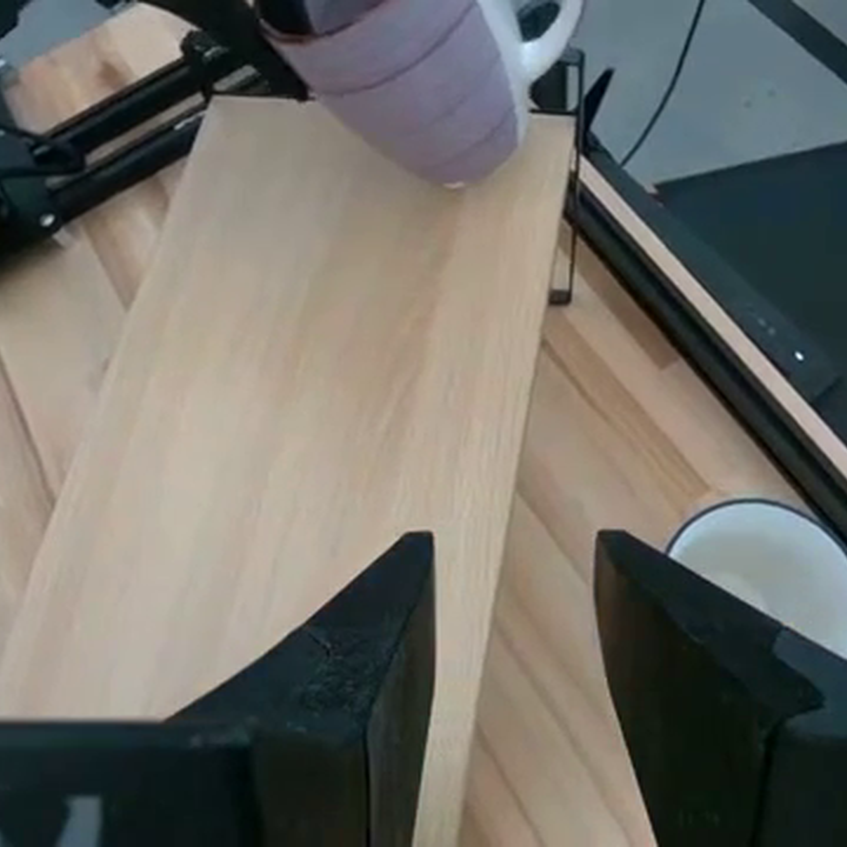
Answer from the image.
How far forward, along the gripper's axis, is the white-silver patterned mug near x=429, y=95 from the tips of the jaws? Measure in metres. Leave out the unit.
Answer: 0.217
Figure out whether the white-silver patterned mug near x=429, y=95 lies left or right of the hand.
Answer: left
